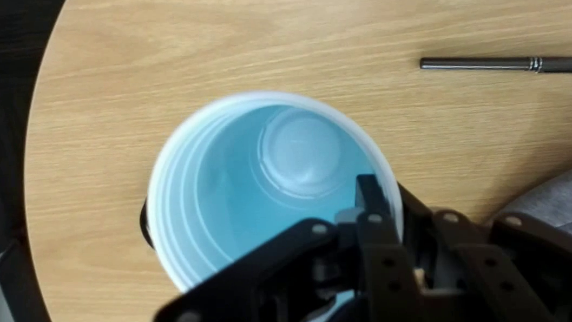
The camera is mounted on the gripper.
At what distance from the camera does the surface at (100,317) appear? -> Roughly 48.1 cm.
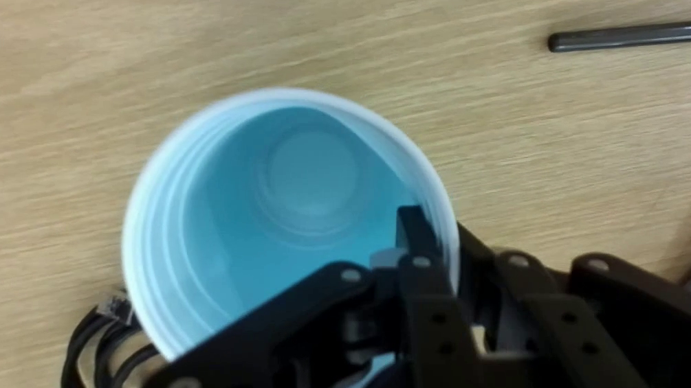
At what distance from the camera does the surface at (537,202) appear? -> Roughly 27.3 cm.
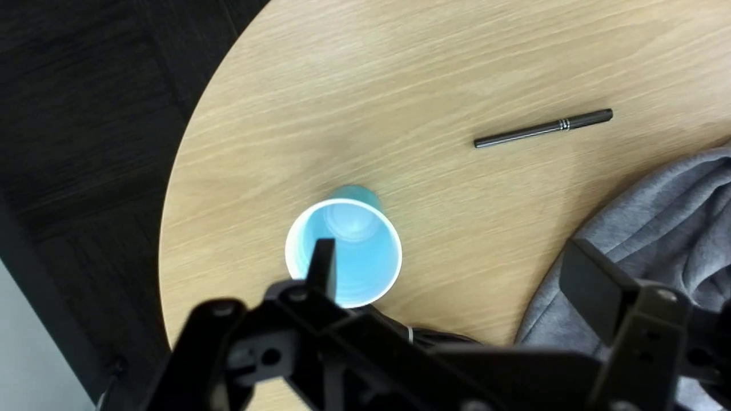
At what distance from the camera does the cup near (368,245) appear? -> Roughly 42.1 cm.
